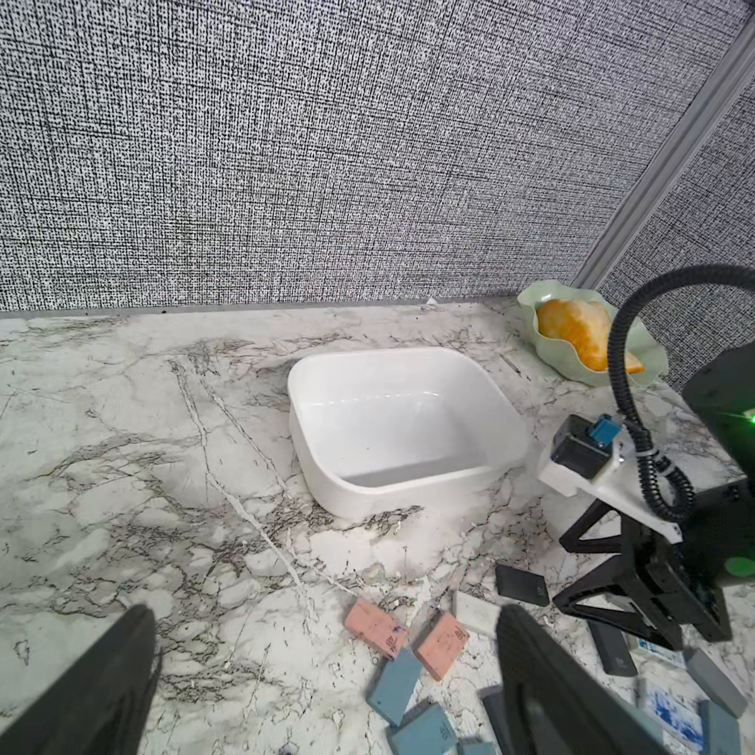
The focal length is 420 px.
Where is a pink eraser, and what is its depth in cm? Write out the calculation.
Position in the image: (445, 643)
Opposite edges: (426, 669), (459, 623)
Size in pixels = √((459 − 426)² + (669 − 623)²) = 57 px
Physical size ≈ 4.3 cm
Depth = focal length × physical size ÷ size in pixels = 420 × 4.3 ÷ 57 = 31.7 cm
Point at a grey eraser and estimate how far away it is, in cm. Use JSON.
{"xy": [704, 672], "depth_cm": 36.1}
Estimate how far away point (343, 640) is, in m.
0.32
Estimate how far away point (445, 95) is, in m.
0.53
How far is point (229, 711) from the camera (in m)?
0.28
